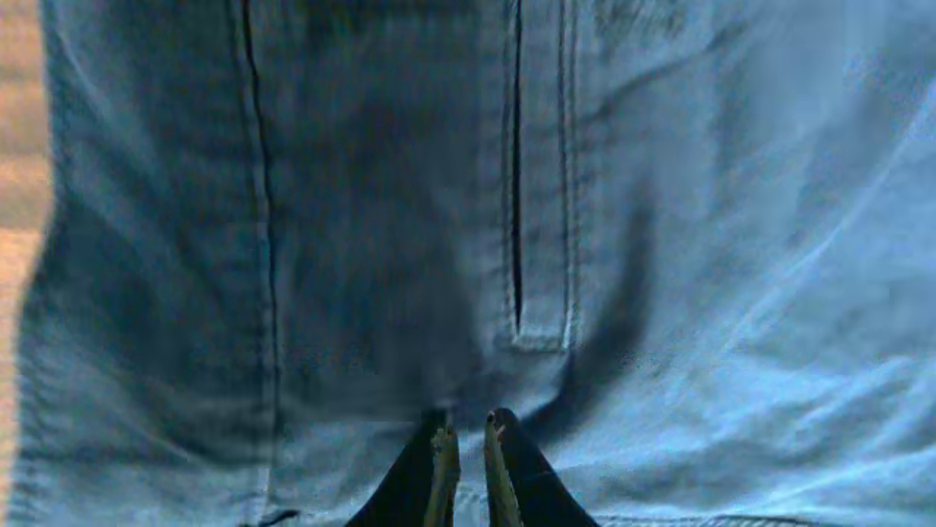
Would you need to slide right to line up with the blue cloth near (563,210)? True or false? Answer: true
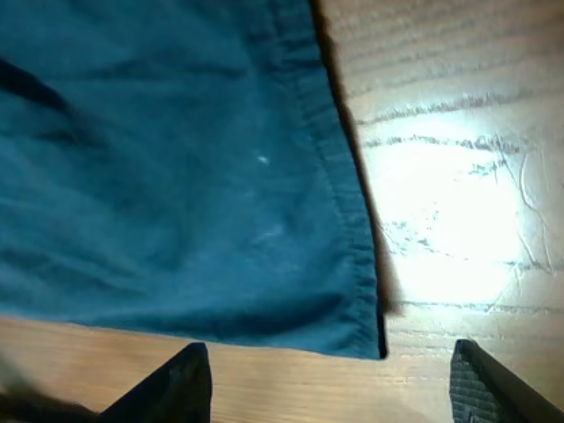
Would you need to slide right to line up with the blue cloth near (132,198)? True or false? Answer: false
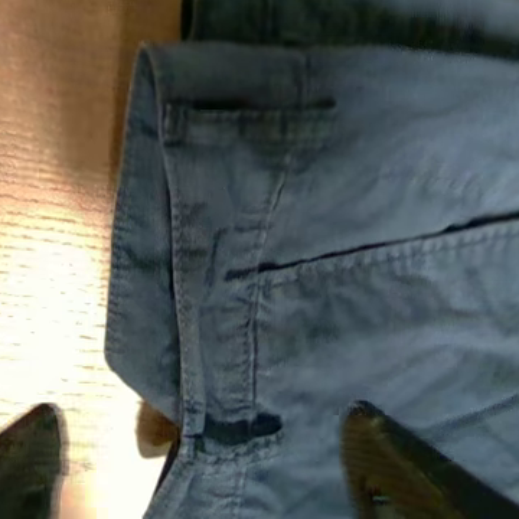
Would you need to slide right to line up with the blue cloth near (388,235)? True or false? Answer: true
